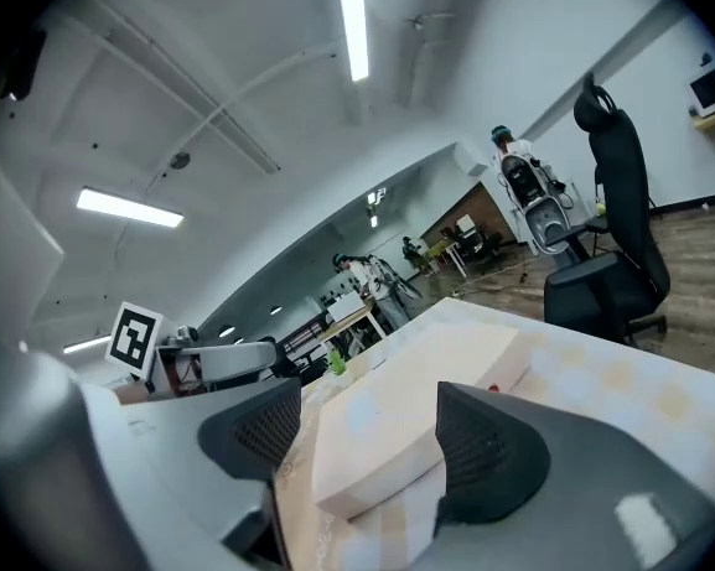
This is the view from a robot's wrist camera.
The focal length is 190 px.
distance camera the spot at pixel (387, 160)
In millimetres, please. About 2501 millimetres.
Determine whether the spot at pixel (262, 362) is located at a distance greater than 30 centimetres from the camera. No.
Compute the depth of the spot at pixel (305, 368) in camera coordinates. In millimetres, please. About 2268 millimetres.
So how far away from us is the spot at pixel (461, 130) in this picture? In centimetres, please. About 217.7 centimetres.
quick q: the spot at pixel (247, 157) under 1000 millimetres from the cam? No.
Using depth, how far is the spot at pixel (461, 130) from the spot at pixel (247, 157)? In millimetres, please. About 3186 millimetres.
